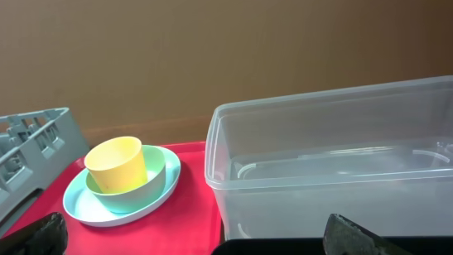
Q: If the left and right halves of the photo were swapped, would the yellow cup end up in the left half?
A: no
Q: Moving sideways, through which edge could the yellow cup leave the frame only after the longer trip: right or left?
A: right
